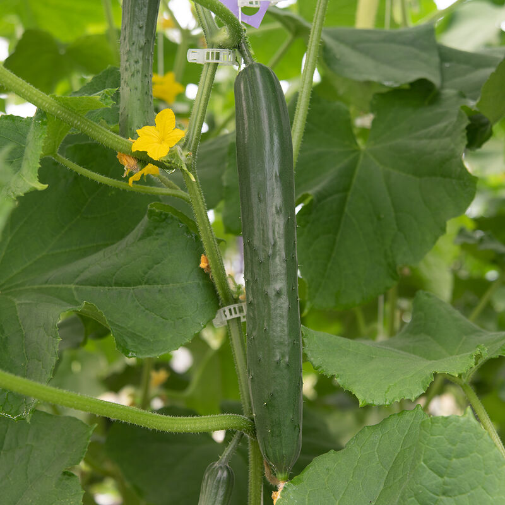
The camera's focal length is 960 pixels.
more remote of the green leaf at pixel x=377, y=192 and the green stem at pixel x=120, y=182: The green leaf.
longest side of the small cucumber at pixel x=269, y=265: 21cm.
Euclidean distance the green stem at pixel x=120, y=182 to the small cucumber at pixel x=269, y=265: 11cm.
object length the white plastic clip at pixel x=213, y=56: 3cm.
